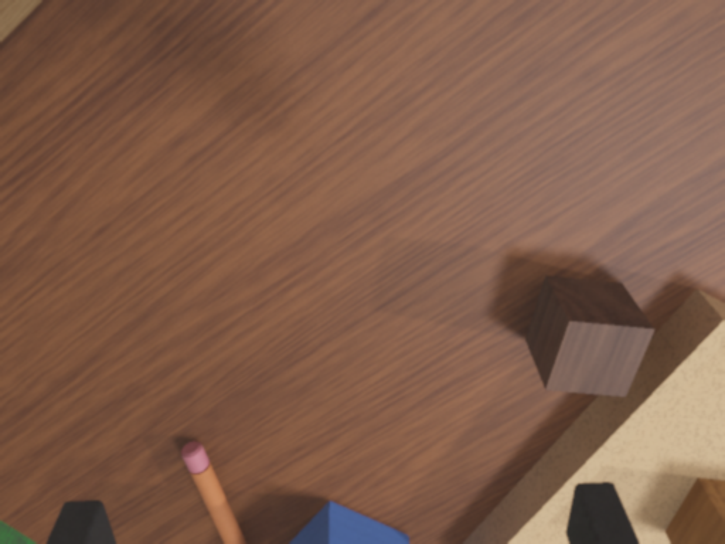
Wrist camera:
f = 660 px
Out of the cube at (586, 336) and the tray at (650, 456), closest to the camera is the cube.
Straight-line distance, the cube at (586, 336) to the spot at pixel (635, 510): 13 centimeters.
A straight line from the tray at (650, 456) to the pen at (211, 493) would be 19 centimeters long.
Between the spot at pixel (77, 448) and the spot at pixel (632, 418), the distance is 22 centimeters.
The spot at pixel (635, 510) lies at roughly 30 centimeters from the camera.
Between the spot at pixel (191, 41) and the spot at pixel (632, 418), the more distant from the lens is the spot at pixel (632, 418).
Comparing the spot at pixel (653, 102) and the pen at (211, 493), the more distant object is the pen at (211, 493).
The distance from the camera to the spot at pixel (203, 320) is 24 centimeters.
